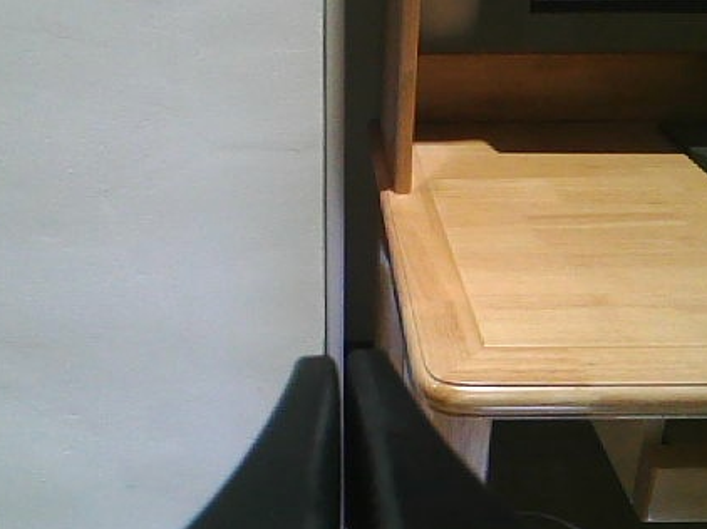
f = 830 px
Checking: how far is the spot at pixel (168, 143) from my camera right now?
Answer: 0.738 meters
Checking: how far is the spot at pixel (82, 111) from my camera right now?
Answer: 0.721 meters
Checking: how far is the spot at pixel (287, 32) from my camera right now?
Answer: 0.695 meters
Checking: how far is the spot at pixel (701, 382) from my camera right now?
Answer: 0.510 meters
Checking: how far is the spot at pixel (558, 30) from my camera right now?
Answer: 0.981 meters
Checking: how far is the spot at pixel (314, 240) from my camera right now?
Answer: 0.789 meters
